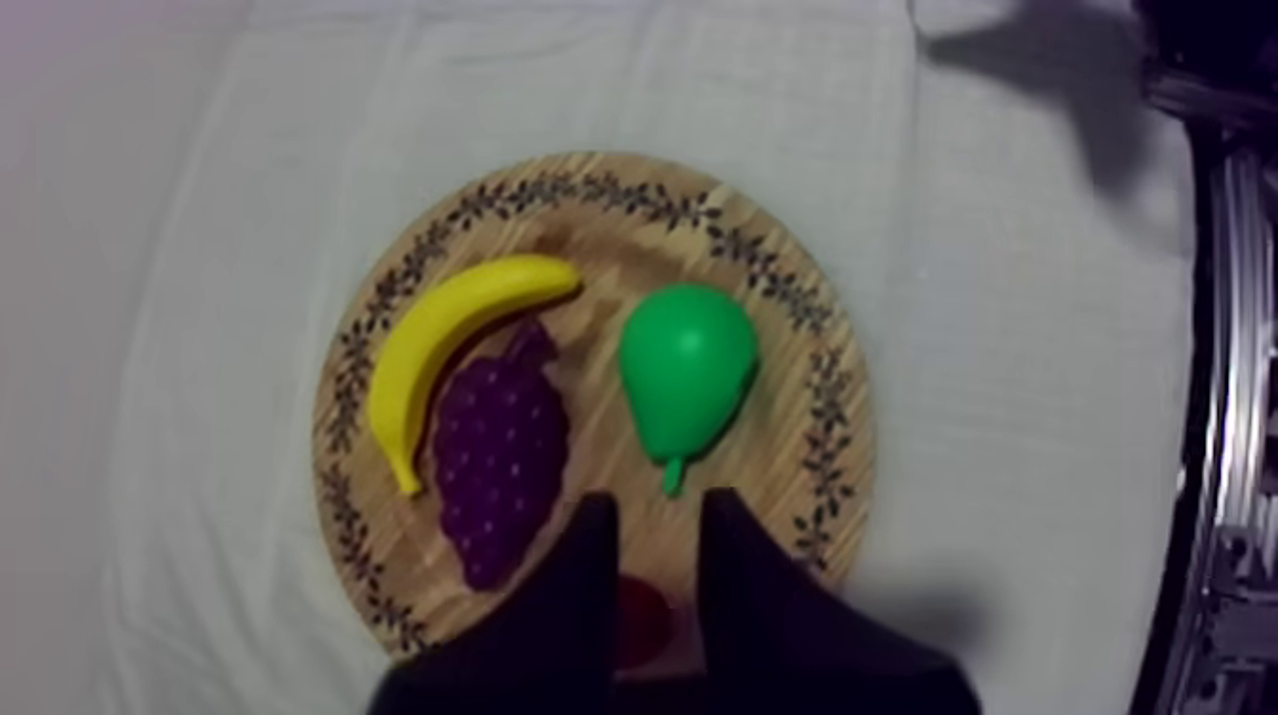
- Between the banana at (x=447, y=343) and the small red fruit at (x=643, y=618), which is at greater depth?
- It's the banana.
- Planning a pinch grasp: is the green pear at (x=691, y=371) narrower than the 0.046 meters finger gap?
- Nope
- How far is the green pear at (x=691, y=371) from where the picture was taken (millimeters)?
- 329 millimeters, roughly.
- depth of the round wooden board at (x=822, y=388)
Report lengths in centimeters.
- 35.7 centimeters, roughly.
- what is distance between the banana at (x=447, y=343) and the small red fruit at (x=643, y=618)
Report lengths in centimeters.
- I get 18.1 centimeters.
